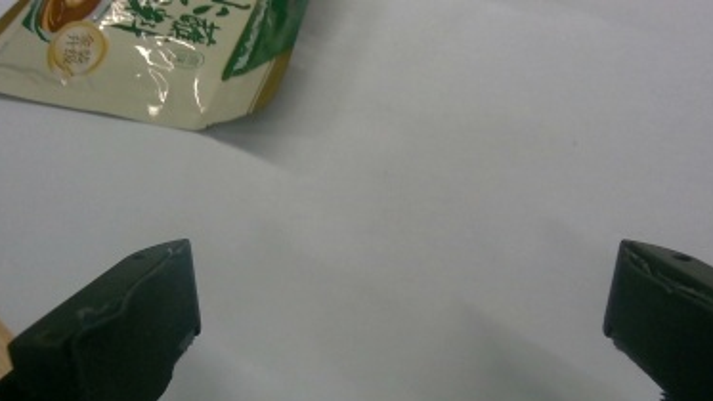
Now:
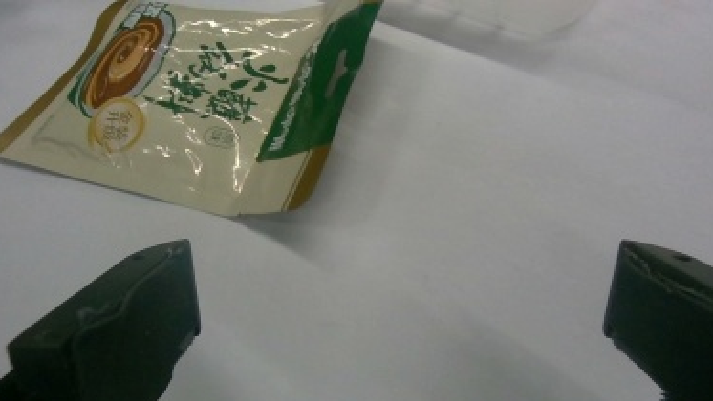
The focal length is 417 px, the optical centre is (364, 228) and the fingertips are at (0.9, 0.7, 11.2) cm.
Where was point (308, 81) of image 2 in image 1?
[270, 3]
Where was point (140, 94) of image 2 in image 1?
[100, 18]
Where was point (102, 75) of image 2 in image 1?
[57, 1]
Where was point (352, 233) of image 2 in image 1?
[316, 141]
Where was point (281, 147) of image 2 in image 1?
[246, 65]
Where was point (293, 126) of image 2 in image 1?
[256, 45]
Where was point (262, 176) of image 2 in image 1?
[228, 92]
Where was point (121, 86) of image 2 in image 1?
[79, 10]
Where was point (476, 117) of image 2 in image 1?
[431, 37]
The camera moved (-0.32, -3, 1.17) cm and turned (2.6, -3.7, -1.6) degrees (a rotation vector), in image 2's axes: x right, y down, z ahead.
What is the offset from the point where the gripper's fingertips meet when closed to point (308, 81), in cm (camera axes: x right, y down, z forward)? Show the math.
In image 1: (270, 3)
Lens distortion: small
Corrected for the turn = (270, 3) rotated by (-2.6, 3.7, 1.6) degrees = (306, 27)
Shift in y = 27 − 81 = -54 px
Pixels from centre = 27 − 228 = -201 px
Depth = (focal length × move down − pixels from centre × move ahead) ÷ shift = (417 × (-3) − (-201) × 1.17) ÷ (-54) = (-1251 − (-235.17)) ÷ (-54) = -1015.83 ÷ (-54) = 18.8 cm
Right of the camera = (x − centre x) × depth ÷ focal length = (308 − 364) × 18.8 ÷ 417 = -2.5 cm
Down from the camera = (y − centre y) × depth ÷ focal length = (81 − 228) × 18.8 ÷ 417 = -6.6 cm
From the fingertips = (right, down, depth) − fingertips = (-2.5, -6.6, 18.8) − (0.9, 0.7, 11.2) = (-3.4, -7.3, 7.6) cm
Between the fingers? no
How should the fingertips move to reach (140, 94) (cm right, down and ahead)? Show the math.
In image 1: (100, 18)
Lens distortion: small
Corrected for the turn = (100, 18) rotated by (-2.6, 3.7, 1.6) degrees = (147, 42)
Shift in y = 42 − 94 = -52 px
Pixels from centre = 42 − 228 = -186 px
Depth = (focal length × move down − pixels from centre × move ahead) ÷ shift = (417 × (-3) − (-186) × 1.17) ÷ (-52) = (-1251 − (-217.62)) ÷ (-52) = -1033.38 ÷ (-52) = 19.9 cm
Right of the camera = (x − centre x) × depth ÷ focal length = (140 − 364) × 19.9 ÷ 417 = -10.7 cm
Down from the camera = (y − centre y) × depth ÷ focal length = (94 − 228) × 19.9 ÷ 417 = -6.4 cm
From the fingertips = (right, down, depth) − fingertips = (-10.7, -6.4, 19.9) − (0.9, 0.7, 11.2) = (-11.6, -7.1, 8.7) cm
Between the fingers? no
